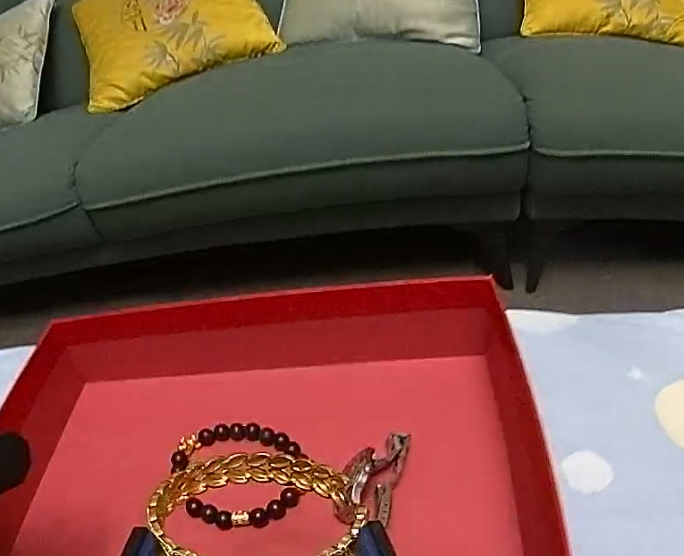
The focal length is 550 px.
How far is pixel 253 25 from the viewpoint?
1.070m

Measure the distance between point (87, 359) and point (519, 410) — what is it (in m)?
0.232

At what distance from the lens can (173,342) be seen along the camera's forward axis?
0.927ft

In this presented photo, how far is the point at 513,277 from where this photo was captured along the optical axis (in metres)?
0.998

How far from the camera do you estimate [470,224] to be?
92.9 cm

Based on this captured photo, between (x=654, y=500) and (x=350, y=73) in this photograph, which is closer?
(x=654, y=500)

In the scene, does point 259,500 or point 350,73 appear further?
point 350,73

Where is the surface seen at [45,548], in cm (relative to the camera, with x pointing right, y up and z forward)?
(-13.7, -12.2, 20.5)

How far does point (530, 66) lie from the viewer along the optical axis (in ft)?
2.751

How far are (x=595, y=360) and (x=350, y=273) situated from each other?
813mm

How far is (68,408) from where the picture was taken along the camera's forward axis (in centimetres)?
27.7

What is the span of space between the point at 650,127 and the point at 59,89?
1.244 m

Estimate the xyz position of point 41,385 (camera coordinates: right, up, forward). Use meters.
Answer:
(-0.158, -0.052, 0.256)

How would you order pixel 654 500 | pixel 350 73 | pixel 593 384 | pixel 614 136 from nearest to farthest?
pixel 654 500 < pixel 593 384 < pixel 614 136 < pixel 350 73

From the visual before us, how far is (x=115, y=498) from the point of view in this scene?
0.229 m

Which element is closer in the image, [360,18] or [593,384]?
[593,384]

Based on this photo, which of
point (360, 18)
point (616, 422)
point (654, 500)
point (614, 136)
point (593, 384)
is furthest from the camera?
point (360, 18)

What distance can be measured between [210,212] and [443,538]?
0.689 meters

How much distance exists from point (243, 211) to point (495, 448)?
645 millimetres

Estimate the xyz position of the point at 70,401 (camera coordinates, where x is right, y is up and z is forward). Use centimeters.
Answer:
(-15.4, -6.7, 28.0)

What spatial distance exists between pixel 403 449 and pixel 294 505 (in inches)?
2.07

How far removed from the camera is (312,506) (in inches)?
8.60

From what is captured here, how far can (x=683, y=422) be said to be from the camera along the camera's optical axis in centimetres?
22.9
